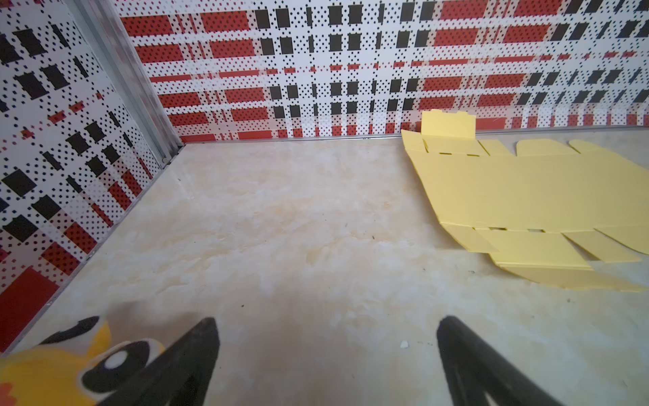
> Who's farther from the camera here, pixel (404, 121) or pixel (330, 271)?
Pixel (404, 121).
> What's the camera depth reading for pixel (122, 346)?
Approx. 0.143 m.
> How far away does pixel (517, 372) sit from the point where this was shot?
Approx. 0.067 m.
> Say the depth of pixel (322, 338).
Approx. 0.189 m.
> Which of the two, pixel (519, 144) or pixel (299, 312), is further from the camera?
Pixel (519, 144).
